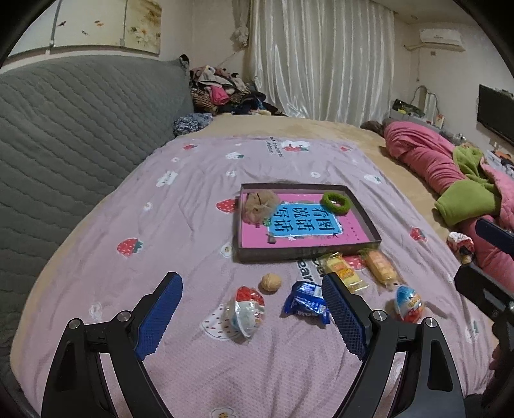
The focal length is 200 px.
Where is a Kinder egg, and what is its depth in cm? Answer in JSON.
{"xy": [408, 303], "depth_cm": 21.8}
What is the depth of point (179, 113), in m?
1.199
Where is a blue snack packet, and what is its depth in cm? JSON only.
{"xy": [307, 301], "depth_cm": 26.8}
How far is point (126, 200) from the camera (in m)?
0.485
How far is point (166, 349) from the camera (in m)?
0.215
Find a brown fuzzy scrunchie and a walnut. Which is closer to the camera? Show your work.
Brown fuzzy scrunchie: at (260, 205), depth ≈ 44.5 cm
Walnut: at (271, 282), depth ≈ 30.3 cm
Comparison: 30.3 < 44.5
Answer: walnut
